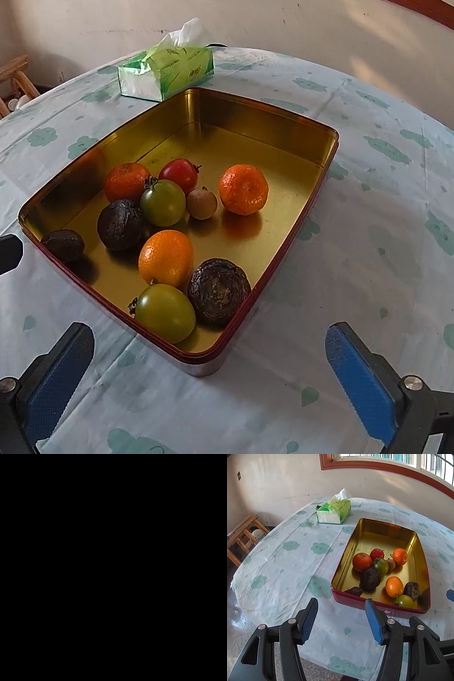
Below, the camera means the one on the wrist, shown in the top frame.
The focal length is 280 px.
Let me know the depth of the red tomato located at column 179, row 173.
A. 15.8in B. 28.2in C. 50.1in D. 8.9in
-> D.
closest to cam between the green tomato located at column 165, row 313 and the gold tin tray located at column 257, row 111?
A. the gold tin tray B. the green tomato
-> B.
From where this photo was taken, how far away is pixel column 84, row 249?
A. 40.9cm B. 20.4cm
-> B.
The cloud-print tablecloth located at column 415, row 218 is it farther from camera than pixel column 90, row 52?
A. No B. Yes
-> A.
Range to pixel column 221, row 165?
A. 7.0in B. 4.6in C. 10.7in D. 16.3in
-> C.
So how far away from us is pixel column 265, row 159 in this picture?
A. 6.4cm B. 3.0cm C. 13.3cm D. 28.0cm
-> D.
